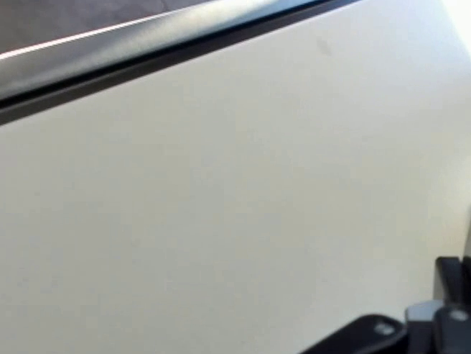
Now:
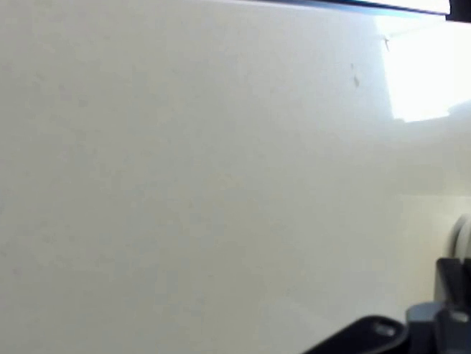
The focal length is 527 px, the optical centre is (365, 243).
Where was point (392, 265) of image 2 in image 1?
[390, 266]
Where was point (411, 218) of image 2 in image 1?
[406, 209]
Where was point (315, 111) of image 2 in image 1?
[236, 156]
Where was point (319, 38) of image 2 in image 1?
[221, 83]
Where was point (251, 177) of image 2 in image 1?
[165, 252]
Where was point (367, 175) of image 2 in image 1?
[329, 190]
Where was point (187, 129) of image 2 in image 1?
[69, 240]
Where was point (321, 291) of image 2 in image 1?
[291, 326]
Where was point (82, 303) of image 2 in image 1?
out of view
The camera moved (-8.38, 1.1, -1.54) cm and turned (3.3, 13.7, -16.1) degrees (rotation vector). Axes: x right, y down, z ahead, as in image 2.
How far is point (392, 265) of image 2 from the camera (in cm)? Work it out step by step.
Match in image 1: (390, 266)
Lens distortion: small
Corrected for the turn = (390, 266) rotated by (-3.3, -13.7, 16.1) degrees = (252, 285)
Disparity in x = 252 - 392 = -140 px
Pixels from centre = 252 - 365 = -113 px
Depth = (focal length · move right - pixels from centre · move ahead) / disparity = (527 · (-8.38) - (-113) · (-1.54)) / (-140) = (-4416.26 - 174.02) / (-140) = -4590.28 / (-140) = 32.8 cm
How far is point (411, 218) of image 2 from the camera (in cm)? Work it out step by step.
Match in image 1: (406, 209)
Lens distortion: small
Corrected for the turn = (406, 209) rotated by (-3.3, -13.7, 16.1) degrees = (284, 234)
Disparity in x = 284 - 411 = -127 px
Pixels from centre = 284 - 365 = -81 px
Depth = (focal length · move right - pixels from centre · move ahead) / disparity = (527 · (-8.38) - (-81) · (-1.54)) / (-127) = (-4416.26 - 124.74) / (-127) = -4541 / (-127) = 35.8 cm
